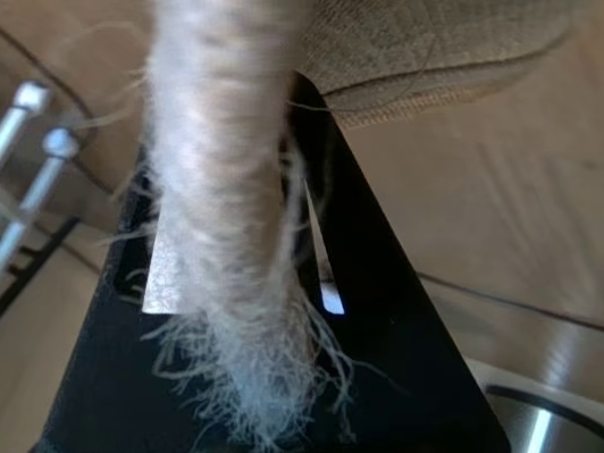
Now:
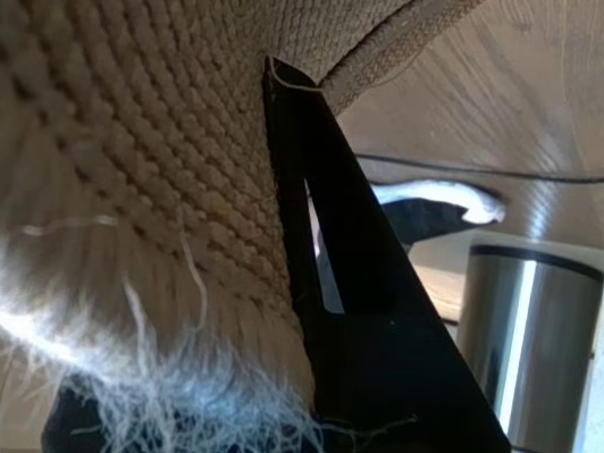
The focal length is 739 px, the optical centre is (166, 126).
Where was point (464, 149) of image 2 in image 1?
[500, 276]
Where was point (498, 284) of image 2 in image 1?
[509, 429]
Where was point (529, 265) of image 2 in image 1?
[542, 414]
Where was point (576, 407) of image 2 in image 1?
out of view
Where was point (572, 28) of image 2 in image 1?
out of view
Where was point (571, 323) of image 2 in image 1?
out of view
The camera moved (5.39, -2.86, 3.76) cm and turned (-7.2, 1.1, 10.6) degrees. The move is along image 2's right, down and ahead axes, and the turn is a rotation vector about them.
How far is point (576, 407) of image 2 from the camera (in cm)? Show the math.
In image 1: out of view, so can't triangulate
Estimated depth ≈ 109.9 cm
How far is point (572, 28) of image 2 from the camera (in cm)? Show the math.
In image 1: out of view, so can't triangulate
Estimated depth ≈ 53.0 cm
